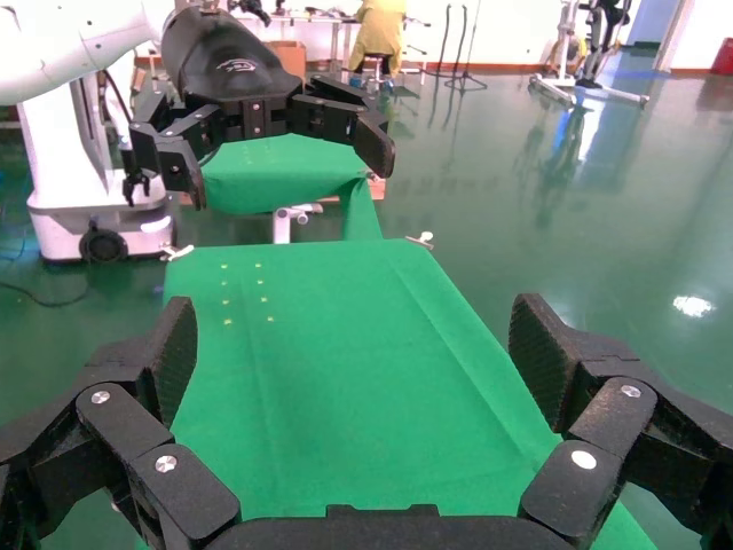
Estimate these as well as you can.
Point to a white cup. no white cup in view
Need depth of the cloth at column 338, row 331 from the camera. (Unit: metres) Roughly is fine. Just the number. 0.8
